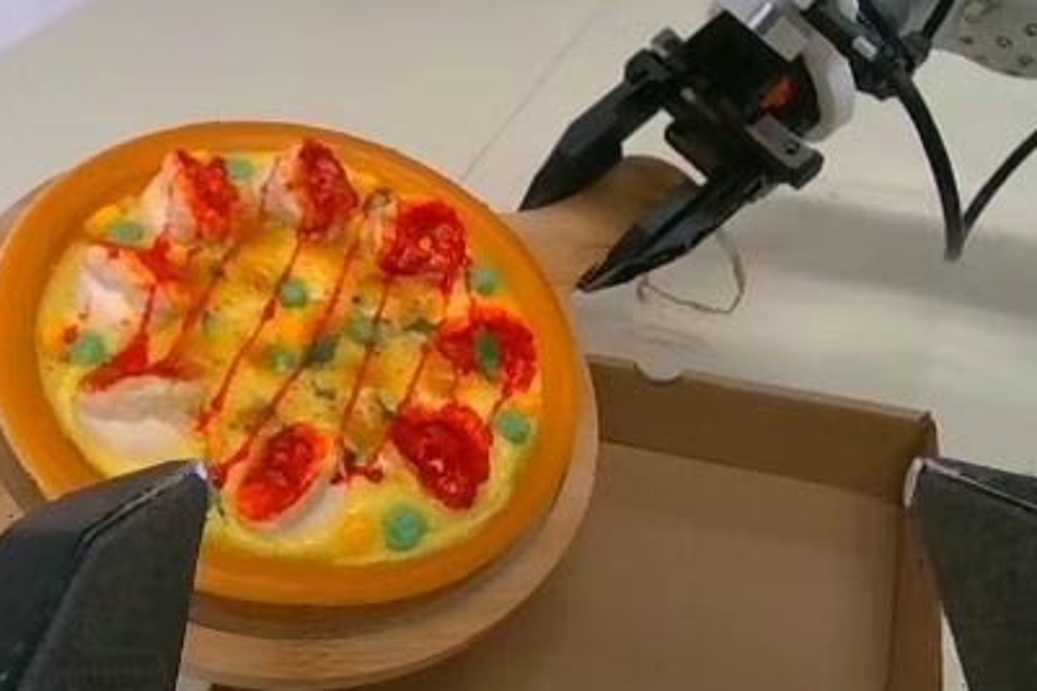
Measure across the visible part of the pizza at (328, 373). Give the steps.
Real span ≈ 14.4 cm
Edge pixels: (62, 251), (522, 463)
Span in the image = √((522 - 62)² + (463 - 251)²) = 507 px
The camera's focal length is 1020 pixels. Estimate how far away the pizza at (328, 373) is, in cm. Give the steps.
Distance from the camera = focal length × real span / span in the image = 1020 × 14.4 / 507 = 29.0 cm
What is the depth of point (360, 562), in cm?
26.0
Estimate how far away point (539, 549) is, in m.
0.293
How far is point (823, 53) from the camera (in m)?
0.325
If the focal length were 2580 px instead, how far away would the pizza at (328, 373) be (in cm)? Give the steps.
Distance from the camera = focal length × real span / span in the image = 2580 × 14.4 / 507 = 73.3 cm
